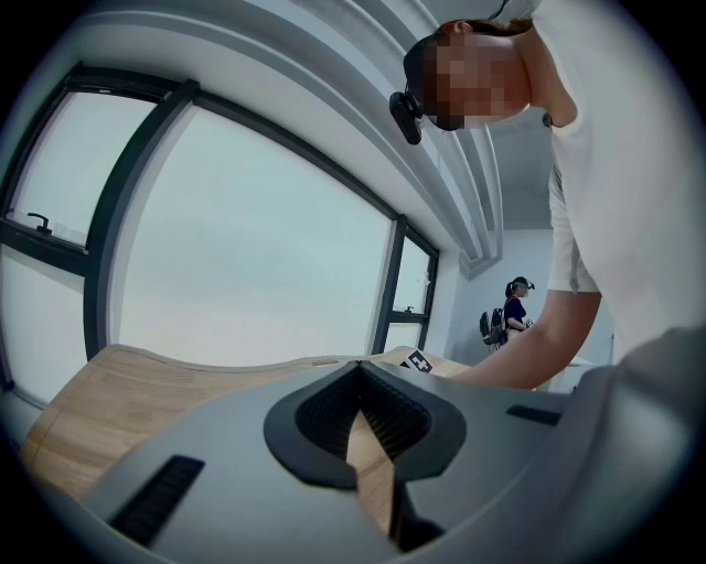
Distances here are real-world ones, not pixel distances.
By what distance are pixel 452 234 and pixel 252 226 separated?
183.3cm

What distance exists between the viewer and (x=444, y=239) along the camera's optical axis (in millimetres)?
1684

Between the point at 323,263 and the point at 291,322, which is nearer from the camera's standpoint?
the point at 291,322

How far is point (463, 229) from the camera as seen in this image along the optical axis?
1763 millimetres

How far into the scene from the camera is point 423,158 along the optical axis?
976 mm

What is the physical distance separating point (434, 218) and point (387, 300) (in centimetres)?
82.1

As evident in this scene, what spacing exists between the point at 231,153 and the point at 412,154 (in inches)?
43.69

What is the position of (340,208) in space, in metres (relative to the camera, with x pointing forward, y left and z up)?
(1.084, 0.102, 0.491)

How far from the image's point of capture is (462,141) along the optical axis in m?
1.558

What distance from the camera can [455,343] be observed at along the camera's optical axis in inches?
85.46

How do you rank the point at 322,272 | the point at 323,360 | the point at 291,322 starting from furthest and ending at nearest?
the point at 322,272 → the point at 291,322 → the point at 323,360

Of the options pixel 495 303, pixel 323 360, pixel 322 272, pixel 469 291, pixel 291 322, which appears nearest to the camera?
pixel 323 360

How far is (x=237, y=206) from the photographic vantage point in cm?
66.9

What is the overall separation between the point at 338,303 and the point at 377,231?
2.240ft

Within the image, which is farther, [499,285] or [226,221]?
[499,285]

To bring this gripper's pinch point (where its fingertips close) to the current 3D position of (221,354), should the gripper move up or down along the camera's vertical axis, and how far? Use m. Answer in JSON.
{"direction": "down", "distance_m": 0.311}

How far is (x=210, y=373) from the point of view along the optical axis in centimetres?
30.9

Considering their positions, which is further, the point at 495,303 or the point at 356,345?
the point at 495,303

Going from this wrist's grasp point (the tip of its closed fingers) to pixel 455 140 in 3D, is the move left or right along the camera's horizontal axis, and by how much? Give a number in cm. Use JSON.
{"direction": "right", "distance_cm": 59.2}

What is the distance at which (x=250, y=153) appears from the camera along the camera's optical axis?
664 mm

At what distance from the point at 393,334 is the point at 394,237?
0.906m

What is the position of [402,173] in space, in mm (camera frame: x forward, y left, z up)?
(922, -294, 673)

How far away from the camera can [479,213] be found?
133.3cm

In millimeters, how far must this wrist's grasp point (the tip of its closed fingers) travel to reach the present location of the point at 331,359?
604

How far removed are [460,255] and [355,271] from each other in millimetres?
1549

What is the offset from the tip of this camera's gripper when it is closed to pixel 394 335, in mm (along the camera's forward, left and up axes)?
(1442, -372, -485)

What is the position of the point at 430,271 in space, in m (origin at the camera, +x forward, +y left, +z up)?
(1.982, -0.946, 0.110)
